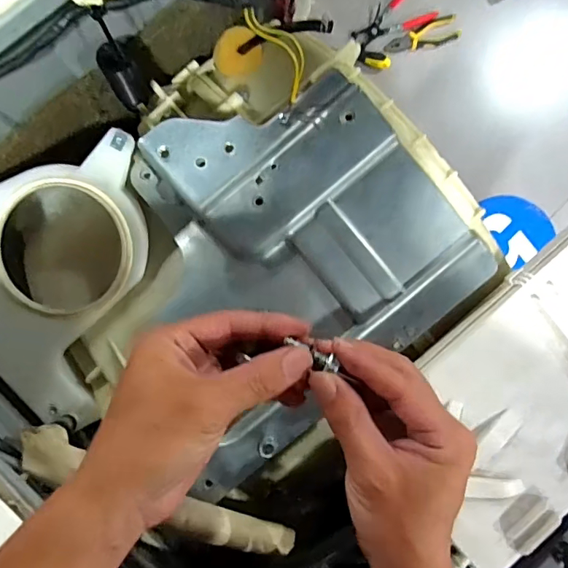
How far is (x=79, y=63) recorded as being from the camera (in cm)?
41.7

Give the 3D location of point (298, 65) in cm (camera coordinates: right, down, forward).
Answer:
(1.0, -15.2, 33.3)

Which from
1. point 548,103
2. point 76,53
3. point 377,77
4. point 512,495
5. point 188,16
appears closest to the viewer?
point 512,495

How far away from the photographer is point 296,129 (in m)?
0.368

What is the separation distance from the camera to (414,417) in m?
0.230

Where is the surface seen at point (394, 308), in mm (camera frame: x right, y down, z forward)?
(88, 20, 381)

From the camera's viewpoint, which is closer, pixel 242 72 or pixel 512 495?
pixel 512 495

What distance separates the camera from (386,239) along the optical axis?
1.246 ft

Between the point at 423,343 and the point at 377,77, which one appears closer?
the point at 423,343

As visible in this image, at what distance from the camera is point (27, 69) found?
0.383 metres

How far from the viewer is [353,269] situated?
15.00 inches

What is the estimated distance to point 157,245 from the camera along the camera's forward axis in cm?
42.4

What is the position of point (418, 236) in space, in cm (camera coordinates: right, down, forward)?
(10.6, -3.7, 37.6)

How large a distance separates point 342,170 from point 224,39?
17.1cm

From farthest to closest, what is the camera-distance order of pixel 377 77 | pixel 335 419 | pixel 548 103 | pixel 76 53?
pixel 548 103, pixel 377 77, pixel 76 53, pixel 335 419

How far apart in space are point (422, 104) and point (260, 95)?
2.358ft

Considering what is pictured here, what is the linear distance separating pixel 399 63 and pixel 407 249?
78.3 centimetres

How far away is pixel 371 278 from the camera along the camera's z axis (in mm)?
380

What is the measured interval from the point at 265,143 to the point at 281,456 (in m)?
0.269

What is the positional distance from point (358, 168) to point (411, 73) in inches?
30.27

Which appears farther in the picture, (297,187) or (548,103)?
(548,103)

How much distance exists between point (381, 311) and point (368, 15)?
2.765ft

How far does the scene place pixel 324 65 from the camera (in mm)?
397
